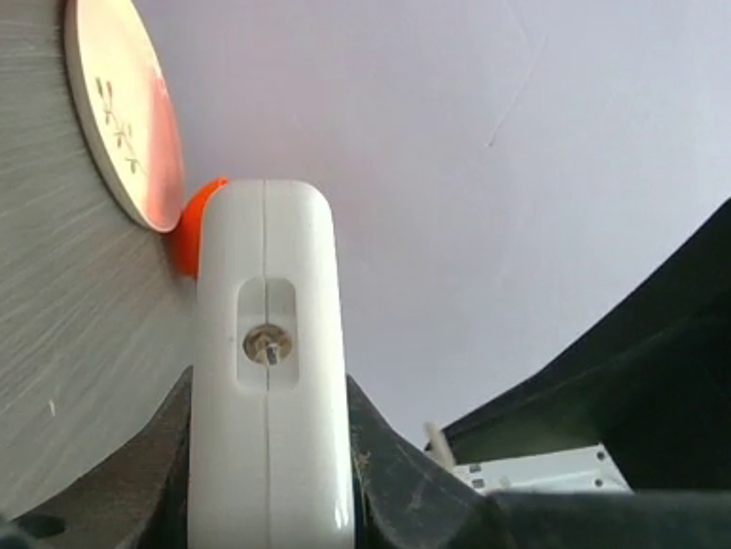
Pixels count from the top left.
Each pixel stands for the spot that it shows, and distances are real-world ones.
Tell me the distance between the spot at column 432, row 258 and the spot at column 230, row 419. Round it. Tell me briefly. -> Best guess: 69cm.
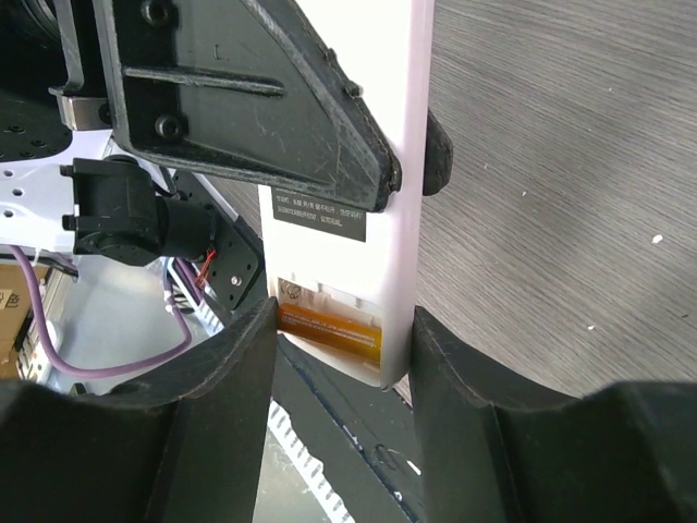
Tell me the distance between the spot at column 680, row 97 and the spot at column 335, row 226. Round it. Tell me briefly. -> Best guess: 24cm.
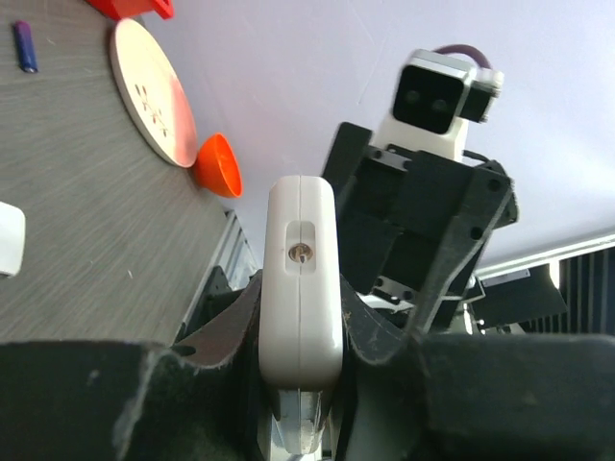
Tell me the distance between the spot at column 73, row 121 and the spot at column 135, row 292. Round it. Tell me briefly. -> Best guess: 17cm.
